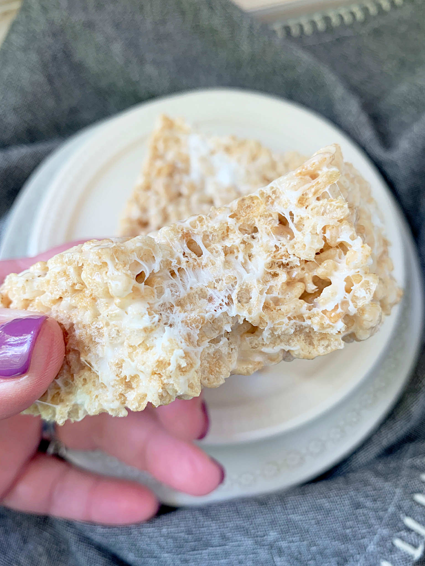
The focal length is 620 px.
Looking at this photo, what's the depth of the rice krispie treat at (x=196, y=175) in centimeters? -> 27.0
